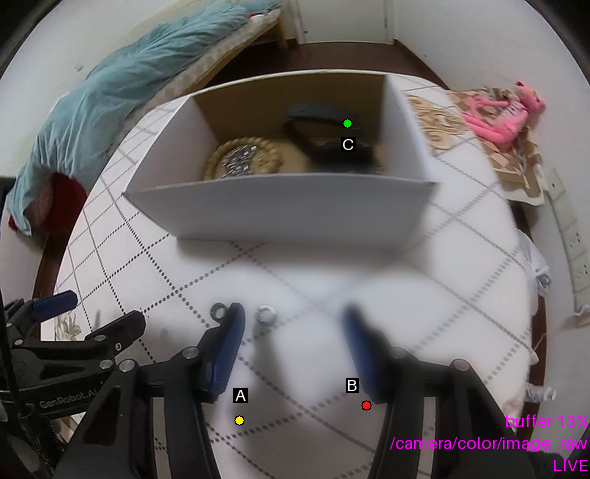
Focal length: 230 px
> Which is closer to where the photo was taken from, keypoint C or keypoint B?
Keypoint B.
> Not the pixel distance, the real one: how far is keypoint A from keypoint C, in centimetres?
21.0 cm.
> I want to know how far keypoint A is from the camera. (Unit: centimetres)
11.4 cm.
